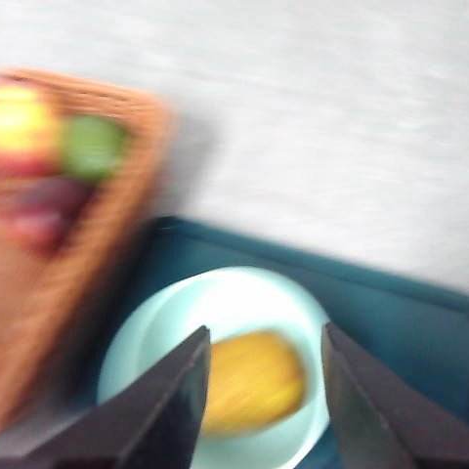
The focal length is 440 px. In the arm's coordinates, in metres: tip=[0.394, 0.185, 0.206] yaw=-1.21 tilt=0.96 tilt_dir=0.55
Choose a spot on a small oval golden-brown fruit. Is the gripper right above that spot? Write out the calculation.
Small oval golden-brown fruit: pixel (257, 378)
Going straight down, the gripper lands at: (325, 421)
Error right in the image: about -0.036 m
Error up in the image: about 0.023 m
Image right, in the arm's axes = (cos(yaw), sin(yaw)) = (cos(-1.21), sin(-1.21)) = (0.353, -0.936)
Image up, in the arm's axes = (-sin(yaw), cos(yaw)) = (0.936, 0.353)
Move = error right * image right + error up * image up = -0.036 * (0.353, -0.936) + 0.023 * (0.936, 0.353) = (0.009, 0.042) m
Goal = tip + move = (0.394, 0.185) + (0.009, 0.042) = (0.403, 0.227) m
Length of the move = sqrt(0.009^2 + 0.042^2) = 0.043 m
Lined up (within 0.02 m)? 0.043 >= 0.02, so no
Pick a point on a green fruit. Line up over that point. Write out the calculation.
Green fruit: pixel (94, 146)
Going straight down, the gripper lands at: (325, 421)
Error right in the image: about -0.148 m
Error up in the image: about 0.181 m
Image right, in the arm's axes = (cos(yaw), sin(yaw)) = (cos(-1.21), sin(-1.21)) = (0.353, -0.936)
Image up, in the arm's axes = (-sin(yaw), cos(yaw)) = (0.936, 0.353)
Move = error right * image right + error up * image up = -0.148 * (0.353, -0.936) + 0.181 * (0.936, 0.353) = (0.117, 0.202) m
Goal = tip + move = (0.394, 0.185) + (0.117, 0.202) = (0.511, 0.387) m
Length of the move = sqrt(0.117^2 + 0.202^2) = 0.233 m
Lined up already (within 0.02 m)? 0.233 >= 0.02, so no
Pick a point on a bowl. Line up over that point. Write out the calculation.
Bowl: pixel (233, 300)
Going straight down, the gripper lands at: (325, 421)
Error right in the image: about -0.053 m
Error up in the image: about 0.071 m
Image right, in the arm's axes = (cos(yaw), sin(yaw)) = (cos(-1.21), sin(-1.21)) = (0.353, -0.936)
Image up, in the arm's axes = (-sin(yaw), cos(yaw)) = (0.936, 0.353)
Move = error right * image right + error up * image up = -0.053 * (0.353, -0.936) + 0.071 * (0.936, 0.353) = (0.048, 0.075) m
Goal = tip + move = (0.394, 0.185) + (0.048, 0.075) = (0.442, 0.260) m
Length of the move = sqrt(0.048^2 + 0.075^2) = 0.089 m
Lined up already (within 0.02 m)? 0.089 >= 0.02, so no
